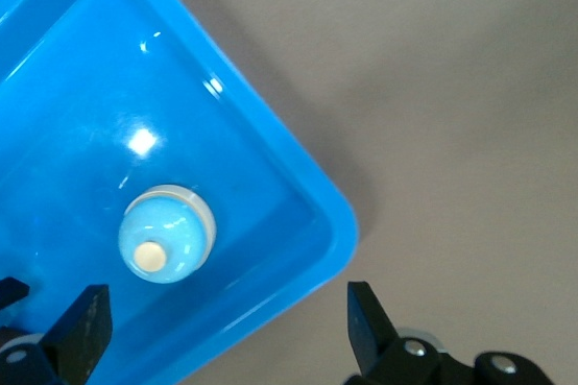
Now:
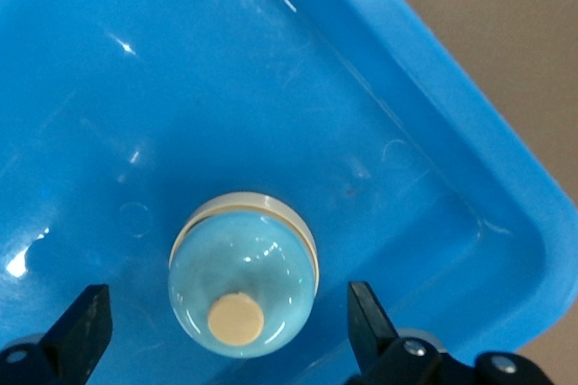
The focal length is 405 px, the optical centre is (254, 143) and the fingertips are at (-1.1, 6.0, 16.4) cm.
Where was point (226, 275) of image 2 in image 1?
[146, 232]
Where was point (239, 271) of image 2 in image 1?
[153, 230]
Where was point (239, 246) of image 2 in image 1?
[155, 216]
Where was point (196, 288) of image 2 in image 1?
[129, 240]
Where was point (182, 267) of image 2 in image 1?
[123, 227]
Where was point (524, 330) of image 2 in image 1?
[327, 272]
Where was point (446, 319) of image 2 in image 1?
[288, 268]
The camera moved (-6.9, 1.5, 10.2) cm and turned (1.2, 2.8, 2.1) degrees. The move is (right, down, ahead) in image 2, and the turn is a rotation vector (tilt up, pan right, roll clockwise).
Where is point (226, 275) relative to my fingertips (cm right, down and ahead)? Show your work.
Same point in image 1: (146, 232)
Lens distortion: small
Corrected for the turn = (146, 232) rotated by (-1.2, -2.8, -2.1) degrees = (127, 247)
Disparity in x = 127 - 226 = -99 px
Pixels from centre = 127 - 254 = -127 px
Depth = (focal length * move right - pixels from centre * move ahead) / disparity = (405 * (-6.9) - (-127) * 10.2) / (-99) = (-2794.5 - (-1295.4)) / (-99) = -1499.1 / (-99) = 15.1 cm
Right of the camera = (x - centre x) * depth / focal length = (226 - 254) * 15.1 / 405 = -1.0 cm
Down from the camera = (y - centre y) * depth / focal length = (275 - 143) * 15.1 / 405 = 4.9 cm
Offset = (right, down, depth) - fingertips = (-1.0, 4.9, 15.1) - (-1.1, 6.0, 16.4) = (0.1, -1.1, -1.3) cm
Would closing now pinch that exact spot? maybe
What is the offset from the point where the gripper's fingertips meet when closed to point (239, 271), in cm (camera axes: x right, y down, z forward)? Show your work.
Same point in image 1: (153, 230)
Lens distortion: small
Corrected for the turn = (153, 230) rotated by (-1.2, -2.8, -2.1) degrees = (135, 244)
Disparity in x = 135 - 239 = -104 px
Pixels from centre = 135 - 254 = -119 px
Depth = (focal length * move right - pixels from centre * move ahead) / disparity = (405 * (-6.9) - (-119) * 10.2) / (-104) = (-2794.5 - (-1213.8)) / (-104) = -1580.7 / (-104) = 15.2 cm
Right of the camera = (x - centre x) * depth / focal length = (239 - 254) * 15.2 / 405 = -0.6 cm
Down from the camera = (y - centre y) * depth / focal length = (271 - 143) * 15.2 / 405 = 4.8 cm
Offset = (right, down, depth) - fingertips = (-0.6, 4.8, 15.2) - (-1.1, 6.0, 16.4) = (0.5, -1.2, -1.2) cm
Would closing now pinch that exact spot? maybe
